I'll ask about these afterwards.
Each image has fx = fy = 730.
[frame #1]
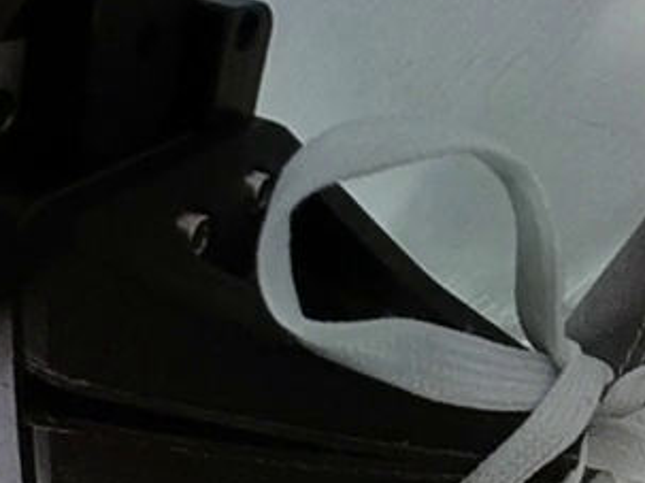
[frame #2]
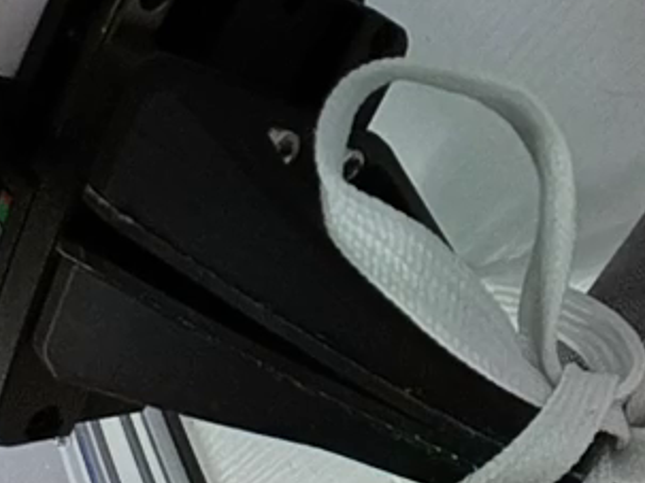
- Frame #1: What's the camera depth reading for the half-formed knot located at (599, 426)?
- 4.5 in.
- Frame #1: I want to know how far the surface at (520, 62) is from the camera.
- 7.6 in.
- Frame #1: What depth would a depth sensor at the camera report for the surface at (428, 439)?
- 3.9 in.
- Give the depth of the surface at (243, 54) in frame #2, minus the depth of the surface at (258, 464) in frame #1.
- 0.9 in.
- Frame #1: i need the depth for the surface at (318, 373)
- 3.7 in.
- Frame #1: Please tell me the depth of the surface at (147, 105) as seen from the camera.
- 4.5 in.
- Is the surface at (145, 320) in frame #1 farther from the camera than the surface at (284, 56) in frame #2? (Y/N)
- N.
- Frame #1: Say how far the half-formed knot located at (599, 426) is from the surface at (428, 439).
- 1.4 in.
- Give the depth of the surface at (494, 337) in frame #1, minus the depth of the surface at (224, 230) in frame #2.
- 0.8 in.
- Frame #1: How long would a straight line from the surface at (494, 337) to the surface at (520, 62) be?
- 4.1 in.
